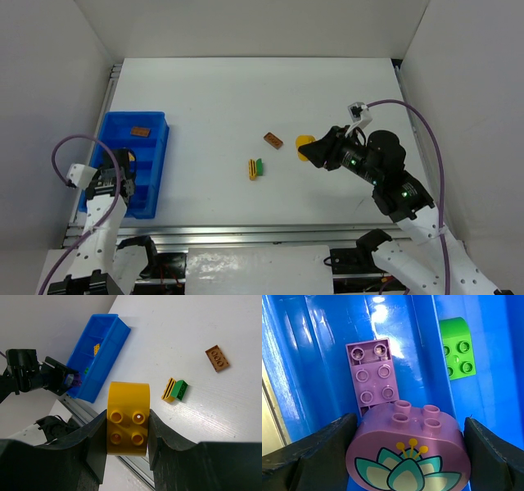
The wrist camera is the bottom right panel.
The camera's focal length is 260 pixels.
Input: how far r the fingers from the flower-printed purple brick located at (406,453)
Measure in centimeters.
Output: approx. 3.6 centimetres
